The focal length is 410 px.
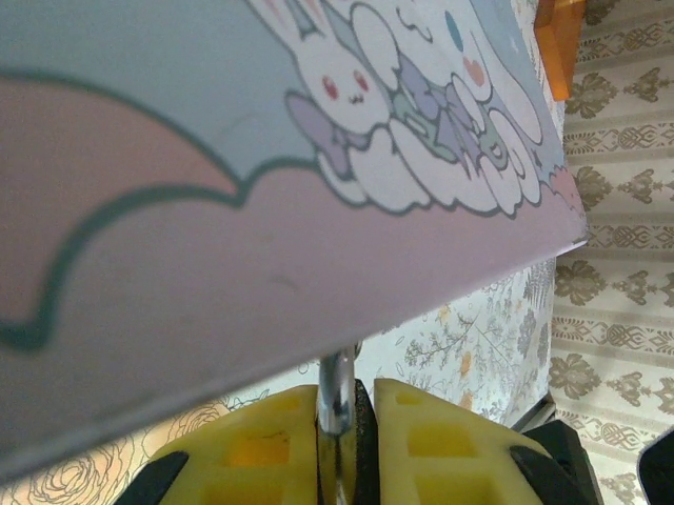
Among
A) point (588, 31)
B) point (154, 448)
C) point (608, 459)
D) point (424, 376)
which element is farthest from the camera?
point (588, 31)

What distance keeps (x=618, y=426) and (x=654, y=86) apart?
476mm

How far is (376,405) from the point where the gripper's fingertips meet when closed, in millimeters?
16

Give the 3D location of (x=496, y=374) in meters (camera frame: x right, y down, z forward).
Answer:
(0.154, 0.119, 0.402)

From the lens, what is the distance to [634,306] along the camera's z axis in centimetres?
56.3

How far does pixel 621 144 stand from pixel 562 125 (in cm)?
9.0

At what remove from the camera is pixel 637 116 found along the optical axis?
0.57 metres

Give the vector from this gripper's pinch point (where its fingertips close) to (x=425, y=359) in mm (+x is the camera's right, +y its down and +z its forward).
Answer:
(57, 39, 190)

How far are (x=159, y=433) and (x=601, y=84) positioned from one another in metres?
0.72

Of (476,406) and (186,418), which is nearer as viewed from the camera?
(186,418)

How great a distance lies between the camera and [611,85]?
23.40 inches

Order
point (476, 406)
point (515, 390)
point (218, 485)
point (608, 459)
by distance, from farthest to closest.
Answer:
point (608, 459) → point (515, 390) → point (476, 406) → point (218, 485)

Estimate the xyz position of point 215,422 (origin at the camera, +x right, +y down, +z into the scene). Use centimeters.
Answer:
(-2.3, 3.0, 7.3)

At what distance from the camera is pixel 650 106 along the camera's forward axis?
0.56 m

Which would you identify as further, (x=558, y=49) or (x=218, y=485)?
(x=558, y=49)

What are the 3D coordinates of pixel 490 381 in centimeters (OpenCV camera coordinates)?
(14.3, 12.2, 39.0)

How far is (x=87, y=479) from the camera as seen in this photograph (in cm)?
12.0

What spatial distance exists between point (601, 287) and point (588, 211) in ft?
0.37

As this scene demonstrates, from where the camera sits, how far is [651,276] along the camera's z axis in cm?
55.3

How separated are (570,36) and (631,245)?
0.29 metres

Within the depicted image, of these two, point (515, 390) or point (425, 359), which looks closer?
point (425, 359)

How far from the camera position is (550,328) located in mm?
570

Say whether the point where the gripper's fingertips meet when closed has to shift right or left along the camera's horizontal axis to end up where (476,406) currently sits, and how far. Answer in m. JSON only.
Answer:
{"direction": "right", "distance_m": 0.120}

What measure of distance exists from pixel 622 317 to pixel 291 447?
2.131ft

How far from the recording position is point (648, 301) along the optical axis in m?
0.55

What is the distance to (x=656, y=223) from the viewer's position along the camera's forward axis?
55.2 centimetres

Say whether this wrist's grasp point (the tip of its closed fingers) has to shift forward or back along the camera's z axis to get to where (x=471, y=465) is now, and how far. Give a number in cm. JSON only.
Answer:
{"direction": "back", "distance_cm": 3.5}
